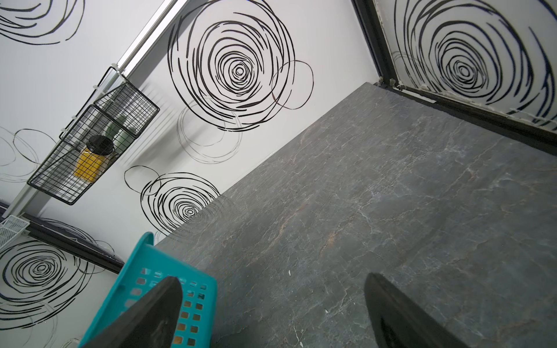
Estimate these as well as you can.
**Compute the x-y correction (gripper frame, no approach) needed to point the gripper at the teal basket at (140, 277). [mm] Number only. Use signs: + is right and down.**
[-166, 127]

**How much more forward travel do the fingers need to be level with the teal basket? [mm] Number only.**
98

